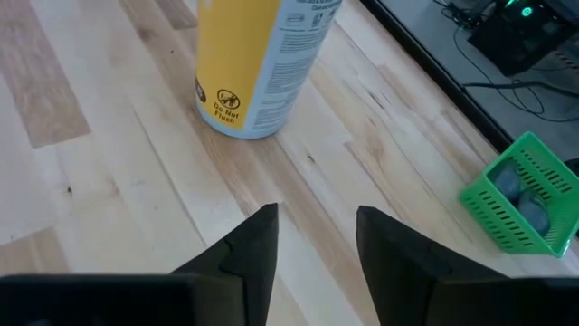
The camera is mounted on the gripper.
(1) which one is more distant point (458, 18) or the jar at (262, 62)
Solution: point (458, 18)
(2) which one is more distant point (292, 17) or point (445, 224)
Solution: point (445, 224)
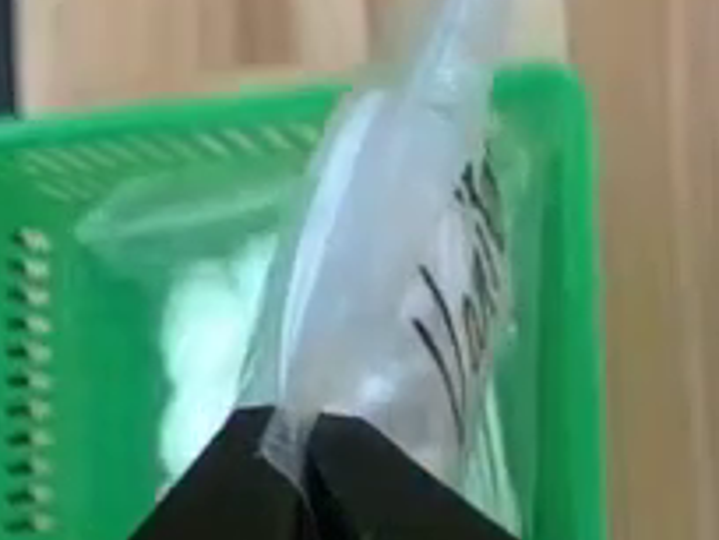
(3) which one is more distant point (100, 22) or point (629, 365)
Solution: point (100, 22)
(4) which one is more distant point (674, 326) or point (149, 418)
Solution: point (149, 418)
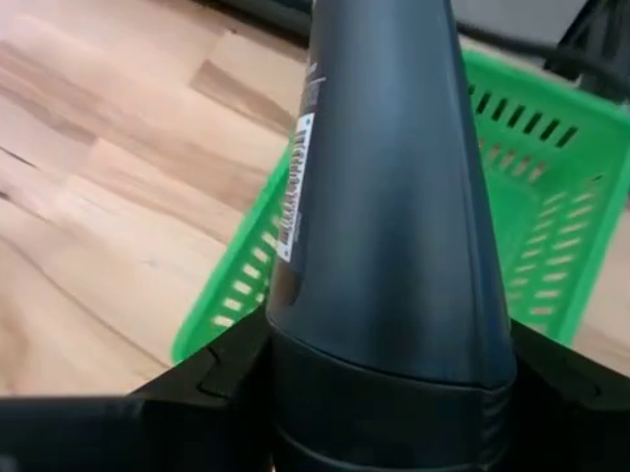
(5) which one is more distant the dark tube at (386, 197) or the green tray at (529, 197)
Solution: green tray
(6) which one is more distant point (547, 125) or point (67, 220)
Solution: point (67, 220)
